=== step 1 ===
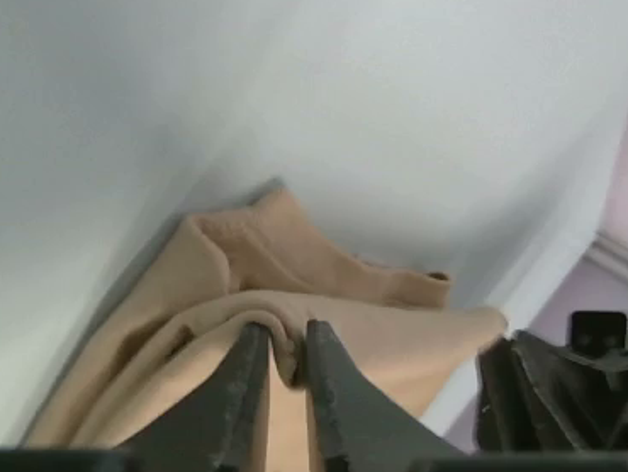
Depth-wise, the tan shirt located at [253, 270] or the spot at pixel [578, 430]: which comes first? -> The tan shirt located at [253, 270]
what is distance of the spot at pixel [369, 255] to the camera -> 273 mm
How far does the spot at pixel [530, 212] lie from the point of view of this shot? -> 432 mm
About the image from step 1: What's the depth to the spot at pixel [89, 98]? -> 124 mm
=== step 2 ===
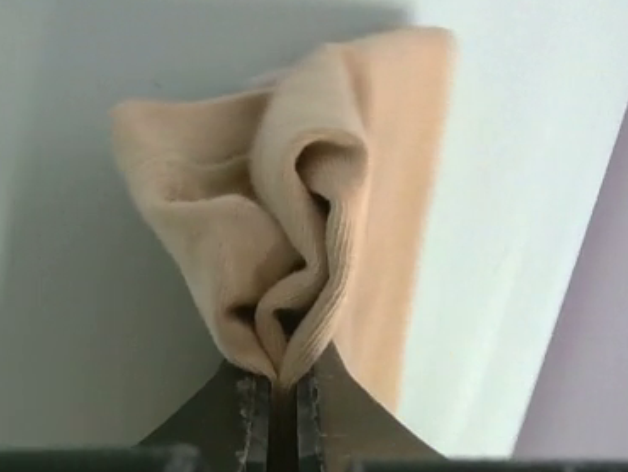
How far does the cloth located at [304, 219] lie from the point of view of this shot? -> 124 mm
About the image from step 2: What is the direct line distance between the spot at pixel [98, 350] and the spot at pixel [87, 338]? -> 7 mm
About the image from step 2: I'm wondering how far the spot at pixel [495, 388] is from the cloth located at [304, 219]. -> 508 mm
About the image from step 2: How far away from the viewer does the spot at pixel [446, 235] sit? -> 382 mm
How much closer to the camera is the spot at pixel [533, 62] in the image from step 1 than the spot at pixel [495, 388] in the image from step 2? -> 298 mm
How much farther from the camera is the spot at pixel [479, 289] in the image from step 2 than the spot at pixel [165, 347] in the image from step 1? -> 297 mm
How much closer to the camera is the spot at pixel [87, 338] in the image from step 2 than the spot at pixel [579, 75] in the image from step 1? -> 165 mm
